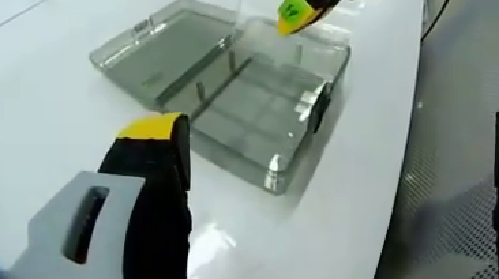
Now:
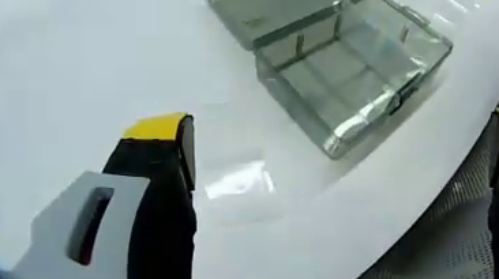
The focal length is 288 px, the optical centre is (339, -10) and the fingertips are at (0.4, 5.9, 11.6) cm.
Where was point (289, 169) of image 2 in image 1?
[241, 219]
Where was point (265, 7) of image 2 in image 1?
[157, 62]
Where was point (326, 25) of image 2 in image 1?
[220, 64]
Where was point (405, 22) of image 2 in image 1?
[296, 40]
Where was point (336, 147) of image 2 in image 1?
[276, 182]
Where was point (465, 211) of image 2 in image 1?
[430, 199]
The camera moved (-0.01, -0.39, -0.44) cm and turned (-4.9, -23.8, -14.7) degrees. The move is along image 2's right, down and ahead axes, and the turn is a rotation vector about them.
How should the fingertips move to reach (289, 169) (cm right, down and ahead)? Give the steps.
Same point in image 1: (241, 219)
Lens distortion: too large to triangulate
Estimated depth ≈ 19.2 cm
Right of the camera ≈ -3.9 cm
Down from the camera ≈ 14.1 cm
From the fingertips = (right, down, depth) − fingertips = (-3.9, 14.1, 19.2) − (0.4, 5.9, 11.6) = (-4.3, 8.2, 7.6) cm
Between the fingers? no
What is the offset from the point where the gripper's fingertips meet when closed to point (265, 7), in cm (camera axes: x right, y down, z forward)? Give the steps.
Same point in image 1: (157, 62)
Lens distortion: too large to triangulate
Estimated depth ≈ 30.3 cm
Right of the camera ≈ -8.0 cm
Down from the camera ≈ 1.8 cm
From the fingertips = (right, down, depth) − fingertips = (-8.0, 1.8, 30.3) − (0.4, 5.9, 11.6) = (-8.4, -4.1, 18.7) cm
Between the fingers? no
